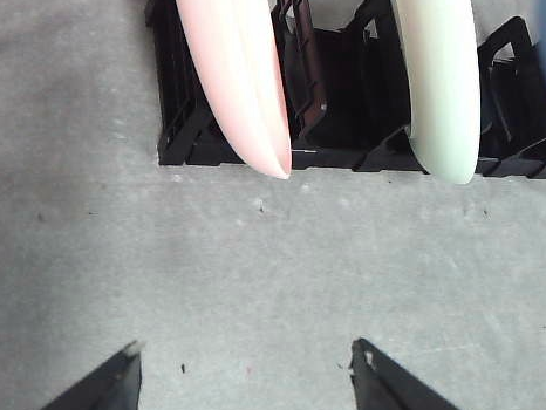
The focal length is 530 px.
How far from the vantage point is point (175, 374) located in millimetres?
315

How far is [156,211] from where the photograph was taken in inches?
13.53

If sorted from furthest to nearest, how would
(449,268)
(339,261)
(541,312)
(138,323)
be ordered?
(541,312)
(449,268)
(339,261)
(138,323)

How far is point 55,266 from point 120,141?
9.3 cm

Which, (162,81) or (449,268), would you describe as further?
(449,268)

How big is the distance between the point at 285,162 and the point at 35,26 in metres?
0.194

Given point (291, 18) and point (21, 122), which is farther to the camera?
point (291, 18)

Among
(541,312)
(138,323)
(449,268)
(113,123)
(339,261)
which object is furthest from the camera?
(541,312)

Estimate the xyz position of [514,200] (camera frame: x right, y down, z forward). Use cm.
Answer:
(21.7, -0.3, 49.3)

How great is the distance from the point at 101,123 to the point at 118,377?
0.274m

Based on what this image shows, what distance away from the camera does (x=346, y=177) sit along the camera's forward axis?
420 mm

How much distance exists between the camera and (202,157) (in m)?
0.359

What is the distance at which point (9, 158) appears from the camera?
0.315 m

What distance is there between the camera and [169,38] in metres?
0.349

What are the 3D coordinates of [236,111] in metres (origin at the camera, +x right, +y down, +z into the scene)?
(-0.017, -0.043, 0.250)

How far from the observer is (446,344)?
0.407m

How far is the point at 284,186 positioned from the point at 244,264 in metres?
0.069

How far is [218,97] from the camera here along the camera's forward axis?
24.9cm

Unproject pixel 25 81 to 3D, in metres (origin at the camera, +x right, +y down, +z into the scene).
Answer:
(-0.156, -0.078, 0.334)

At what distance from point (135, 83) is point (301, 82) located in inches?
4.50

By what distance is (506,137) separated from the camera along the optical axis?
0.470 meters

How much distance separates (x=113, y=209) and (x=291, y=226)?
0.126m
